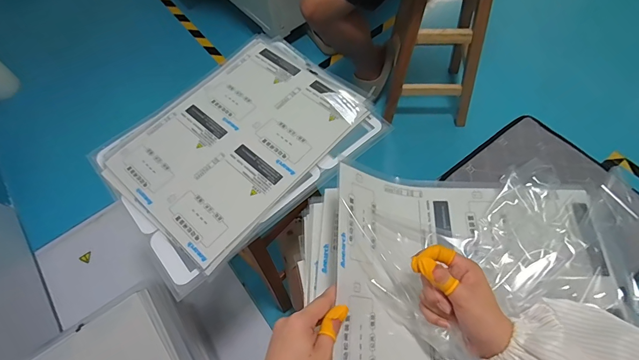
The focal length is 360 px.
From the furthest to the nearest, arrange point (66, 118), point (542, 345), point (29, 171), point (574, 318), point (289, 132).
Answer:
1. point (66, 118)
2. point (29, 171)
3. point (289, 132)
4. point (574, 318)
5. point (542, 345)

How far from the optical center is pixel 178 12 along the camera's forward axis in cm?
189.4

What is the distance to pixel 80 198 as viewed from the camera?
2088mm

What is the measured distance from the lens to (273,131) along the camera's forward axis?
62.4 cm

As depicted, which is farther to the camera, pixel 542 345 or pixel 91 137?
pixel 91 137

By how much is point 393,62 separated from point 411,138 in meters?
0.35

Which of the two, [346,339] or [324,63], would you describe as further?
[324,63]

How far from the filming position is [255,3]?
1818 mm

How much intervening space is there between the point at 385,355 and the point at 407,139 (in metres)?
1.18

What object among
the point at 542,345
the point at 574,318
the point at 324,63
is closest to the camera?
the point at 542,345

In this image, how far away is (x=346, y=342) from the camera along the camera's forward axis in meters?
0.40

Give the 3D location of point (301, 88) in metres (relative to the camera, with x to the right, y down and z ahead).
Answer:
(-0.033, -0.170, 0.668)

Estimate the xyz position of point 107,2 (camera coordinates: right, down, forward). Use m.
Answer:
(-1.324, -1.106, 2.252)

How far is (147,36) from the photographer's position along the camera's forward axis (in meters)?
2.46

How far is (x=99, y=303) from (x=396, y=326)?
121.3cm

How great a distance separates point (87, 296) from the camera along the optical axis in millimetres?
1250

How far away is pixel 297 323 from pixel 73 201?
7.172ft

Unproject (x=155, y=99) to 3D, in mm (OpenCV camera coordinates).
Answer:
(-1167, -575, 2564)

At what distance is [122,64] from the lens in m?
2.38

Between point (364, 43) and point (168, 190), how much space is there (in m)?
0.75

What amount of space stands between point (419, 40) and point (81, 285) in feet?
4.56

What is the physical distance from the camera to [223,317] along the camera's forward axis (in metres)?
1.15
